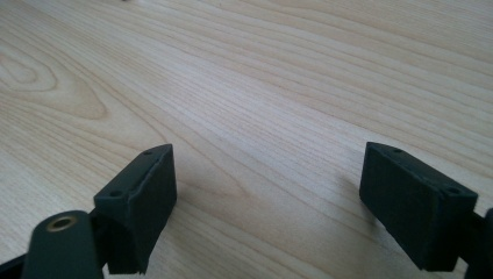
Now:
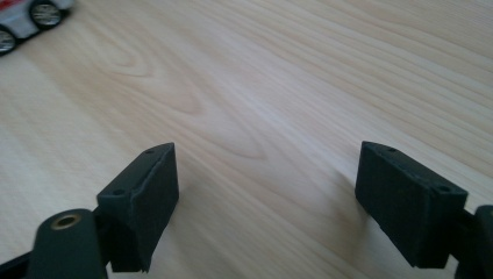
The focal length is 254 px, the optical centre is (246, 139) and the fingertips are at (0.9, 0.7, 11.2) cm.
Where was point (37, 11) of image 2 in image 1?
out of view
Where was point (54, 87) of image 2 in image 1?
out of view
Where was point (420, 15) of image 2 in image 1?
out of view
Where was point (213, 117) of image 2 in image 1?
[120, 120]
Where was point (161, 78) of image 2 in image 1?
[66, 90]
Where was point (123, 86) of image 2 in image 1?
[26, 103]
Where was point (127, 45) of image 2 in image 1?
[29, 62]
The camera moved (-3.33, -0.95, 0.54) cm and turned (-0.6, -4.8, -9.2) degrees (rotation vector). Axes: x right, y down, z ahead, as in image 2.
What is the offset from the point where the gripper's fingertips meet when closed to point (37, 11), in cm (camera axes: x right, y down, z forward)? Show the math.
In image 1: out of view, so can't triangulate
Depth ≈ 14.4 cm
Right of the camera = (x − centre x) × depth ÷ focal length = (37 − 246) × 14.4 ÷ 254 = -11.8 cm
Down from the camera = (y − centre y) × depth ÷ focal length = (11 − 139) × 14.4 ÷ 254 = -7.3 cm
Offset = (right, down, depth) − fingertips = (-11.8, -7.3, 14.4) − (0.9, 0.7, 11.2) = (-12.7, -8.0, 3.2) cm
If I closed now, would that point be between the fingertips? no
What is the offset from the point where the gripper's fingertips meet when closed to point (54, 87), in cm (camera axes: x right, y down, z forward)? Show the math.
In image 1: out of view, so can't triangulate
Depth ≈ 13.2 cm
Right of the camera = (x − centre x) × depth ÷ focal length = (54 − 246) × 13.2 ÷ 254 = -10.0 cm
Down from the camera = (y − centre y) × depth ÷ focal length = (87 − 139) × 13.2 ÷ 254 = -2.7 cm
Offset = (right, down, depth) − fingertips = (-10.0, -2.7, 13.2) − (0.9, 0.7, 11.2) = (-10.9, -3.4, 2.0) cm
If I closed now, would that point be between the fingertips? no
